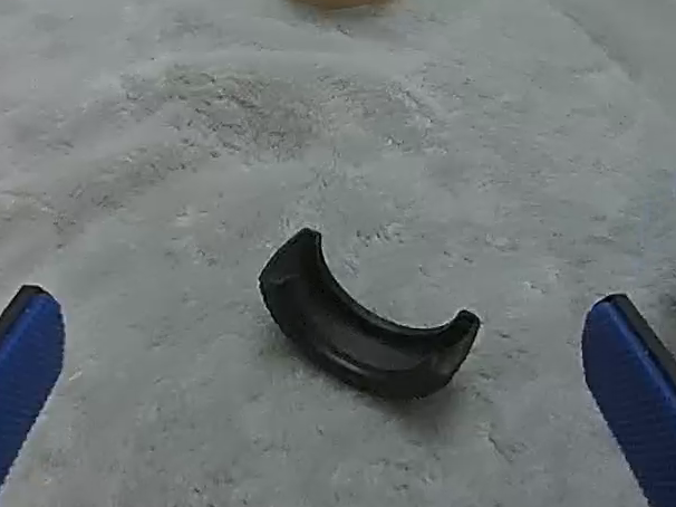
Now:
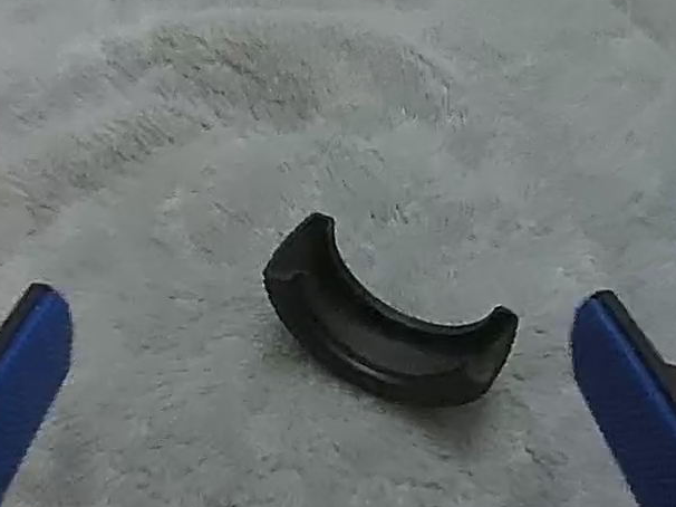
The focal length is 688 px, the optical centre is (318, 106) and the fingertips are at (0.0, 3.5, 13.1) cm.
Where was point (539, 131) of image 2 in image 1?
[515, 160]
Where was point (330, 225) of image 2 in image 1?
[318, 238]
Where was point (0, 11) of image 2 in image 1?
[27, 48]
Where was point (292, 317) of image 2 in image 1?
[284, 319]
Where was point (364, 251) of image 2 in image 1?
[349, 263]
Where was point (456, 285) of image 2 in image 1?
[432, 293]
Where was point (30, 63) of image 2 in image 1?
[56, 95]
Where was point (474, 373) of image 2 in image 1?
[438, 368]
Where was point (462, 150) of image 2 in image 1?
[442, 177]
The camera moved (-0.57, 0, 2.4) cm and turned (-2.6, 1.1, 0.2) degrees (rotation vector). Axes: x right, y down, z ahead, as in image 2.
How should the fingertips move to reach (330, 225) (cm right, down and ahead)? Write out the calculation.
Same point in image 1: (318, 238)
Lens distortion: small
Without the rotation = (318, 238) rotated by (2.6, -1.1, -0.2) degrees = (305, 206)
Disparity in x = 305 − 330 = -25 px
Pixels from centre = 305 − 318 = -13 px
Depth = (focal length × move right − pixels from centre × move ahead) / disparity = (688 × (-0.57) − (-13) × 2.4) / (-25) = (-392.16 − (-31.2)) / (-25) = -360.96 / (-25) = 14.4 cm
Right of the camera = (x − centre x) × depth / focal length = (330 − 318) × 14.4 / 688 = 0.3 cm
Down from the camera = (y − centre y) × depth / focal length = (225 − 106) × 14.4 / 688 = 2.5 cm
From the fingertips = (right, down, depth) − fingertips = (0.3, 2.5, 14.4) − (0.0, 3.5, 13.1) = (0.3, -1.0, 1.3) cm
If I closed now, would that point be between the fingertips? no
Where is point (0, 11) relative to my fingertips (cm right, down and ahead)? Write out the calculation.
Same point in image 1: (27, 48)
Lens distortion: too large to triangulate
Depth ≈ 23.4 cm
Right of the camera ≈ -11.8 cm
Down from the camera ≈ -3.5 cm
From the fingertips = (right, down, depth) − fingertips = (-11.8, -3.5, 23.4) − (0.0, 3.5, 13.1) = (-11.8, -7.0, 10.3) cm
If I closed now, would that point be between the fingertips? no
